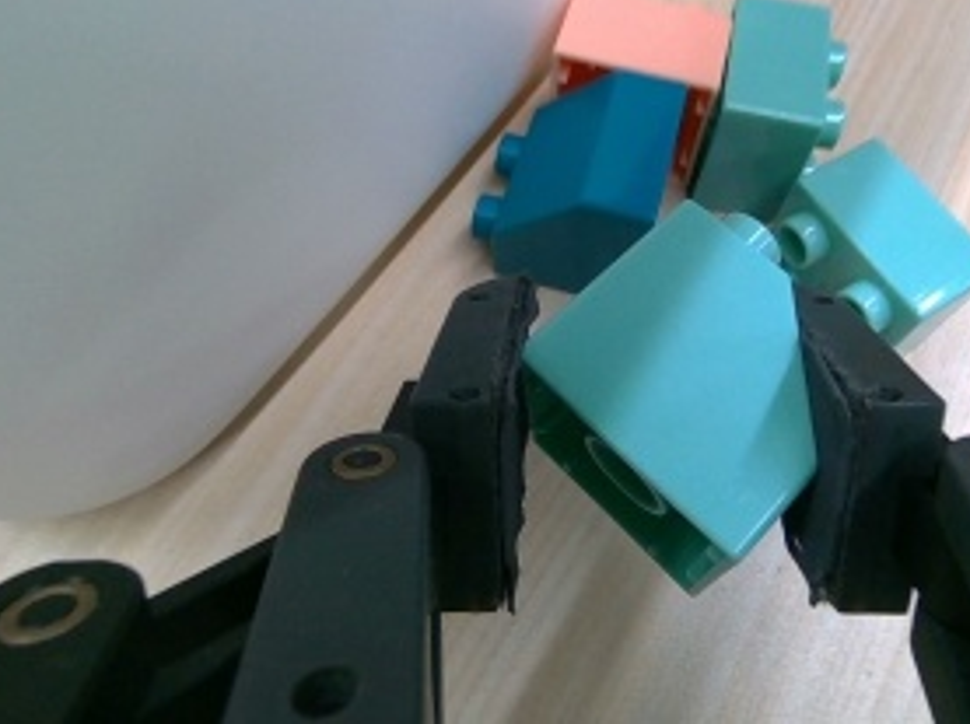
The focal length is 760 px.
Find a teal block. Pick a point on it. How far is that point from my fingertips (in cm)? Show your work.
Where the fingertips would meet: at (645, 355), depth ≈ 11.4 cm
Teal block: at (667, 386), depth ≈ 8.8 cm
Forward = object depth − fingertip depth = 8.8 − 11.4 = -2.6 cm
Right of the fingertips ≈ 0.0 cm
Down from the fingertips ≈ 0.2 cm
Straight-line distance = √(forward² + right² + down²) = √((-2.6)² + 0.0² + 0.2²) = 2.6 cm
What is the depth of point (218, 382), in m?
0.118
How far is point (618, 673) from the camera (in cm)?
12.2
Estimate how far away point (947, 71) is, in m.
0.188
